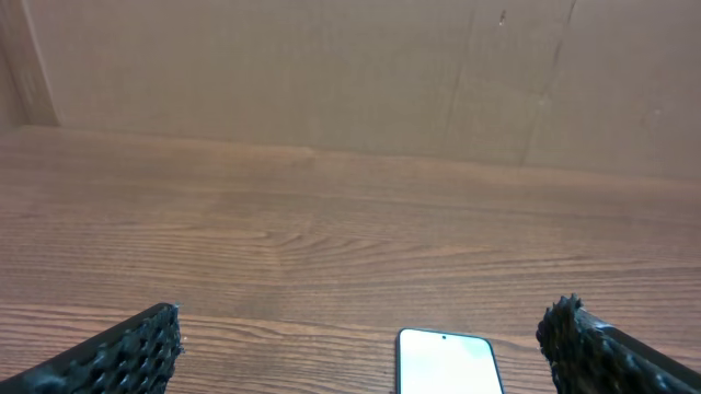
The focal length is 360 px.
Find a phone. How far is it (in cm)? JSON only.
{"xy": [446, 361], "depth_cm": 27.0}
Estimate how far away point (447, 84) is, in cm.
57.2
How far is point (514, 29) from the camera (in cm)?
53.4
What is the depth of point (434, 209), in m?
0.473
